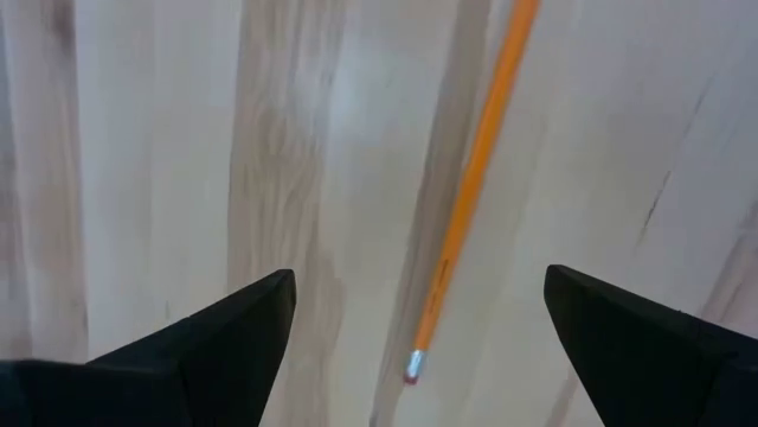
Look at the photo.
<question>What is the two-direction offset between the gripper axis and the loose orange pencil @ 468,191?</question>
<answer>right by 2.5 cm / up by 1.1 cm</answer>
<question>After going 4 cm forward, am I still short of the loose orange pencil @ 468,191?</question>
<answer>yep</answer>
